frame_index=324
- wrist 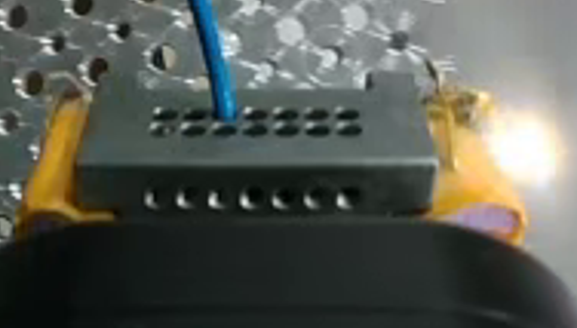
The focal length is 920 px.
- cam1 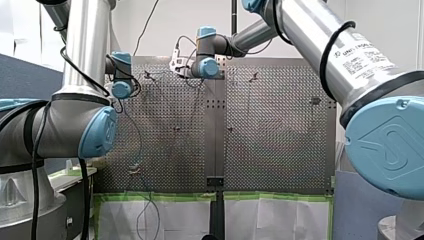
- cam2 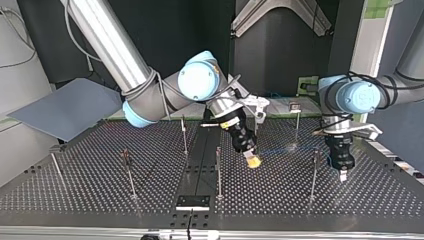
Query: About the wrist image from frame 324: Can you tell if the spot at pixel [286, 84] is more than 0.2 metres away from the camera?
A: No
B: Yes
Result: B
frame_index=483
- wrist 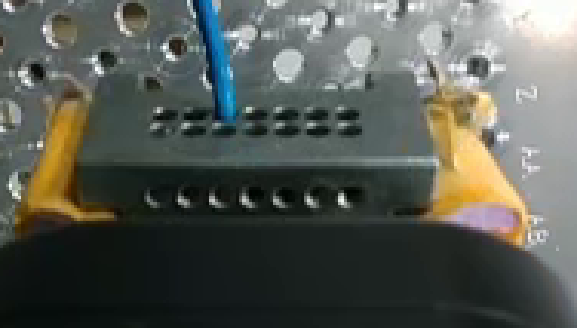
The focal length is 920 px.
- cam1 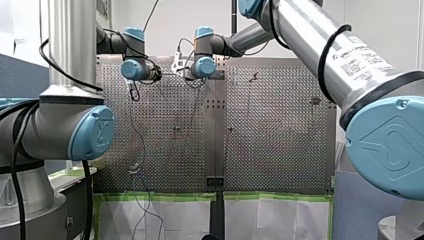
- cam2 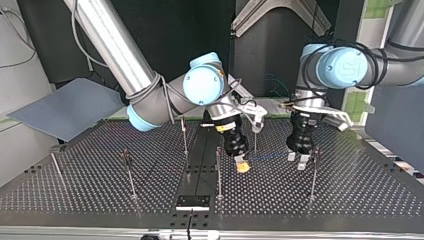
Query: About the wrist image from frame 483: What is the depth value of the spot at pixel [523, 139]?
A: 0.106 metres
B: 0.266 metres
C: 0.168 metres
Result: B
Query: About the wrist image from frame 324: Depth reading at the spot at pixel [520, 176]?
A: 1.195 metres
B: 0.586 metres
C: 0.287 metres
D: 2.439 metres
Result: C
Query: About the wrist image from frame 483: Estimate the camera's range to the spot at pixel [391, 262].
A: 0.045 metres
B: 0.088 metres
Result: B
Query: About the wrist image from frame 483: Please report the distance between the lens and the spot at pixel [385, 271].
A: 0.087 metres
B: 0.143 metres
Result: A
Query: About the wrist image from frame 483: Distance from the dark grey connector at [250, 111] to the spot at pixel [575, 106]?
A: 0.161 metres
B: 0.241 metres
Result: A
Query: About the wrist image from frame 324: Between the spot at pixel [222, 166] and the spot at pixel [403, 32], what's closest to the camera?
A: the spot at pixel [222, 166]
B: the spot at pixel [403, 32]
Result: A
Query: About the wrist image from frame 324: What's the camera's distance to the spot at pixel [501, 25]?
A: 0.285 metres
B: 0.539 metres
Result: A
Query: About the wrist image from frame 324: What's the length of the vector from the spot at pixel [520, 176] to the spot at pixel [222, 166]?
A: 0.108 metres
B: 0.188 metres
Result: B
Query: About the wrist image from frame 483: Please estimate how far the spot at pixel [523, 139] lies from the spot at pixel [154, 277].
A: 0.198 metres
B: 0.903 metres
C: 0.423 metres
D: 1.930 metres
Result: A
